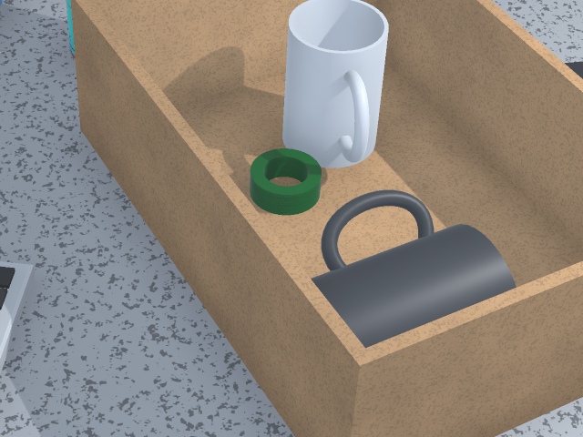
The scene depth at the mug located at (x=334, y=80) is 927 millimeters.
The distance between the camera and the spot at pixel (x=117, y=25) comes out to 950 millimeters.
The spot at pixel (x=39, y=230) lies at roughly 922 millimeters from the camera.
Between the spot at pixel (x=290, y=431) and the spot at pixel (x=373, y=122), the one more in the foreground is the spot at pixel (x=290, y=431).
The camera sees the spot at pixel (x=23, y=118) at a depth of 1011 millimeters.
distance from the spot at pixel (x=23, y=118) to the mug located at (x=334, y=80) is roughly 247 millimeters
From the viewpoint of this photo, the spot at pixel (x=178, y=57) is 997 millimeters away.
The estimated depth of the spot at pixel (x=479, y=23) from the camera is 947 millimeters.
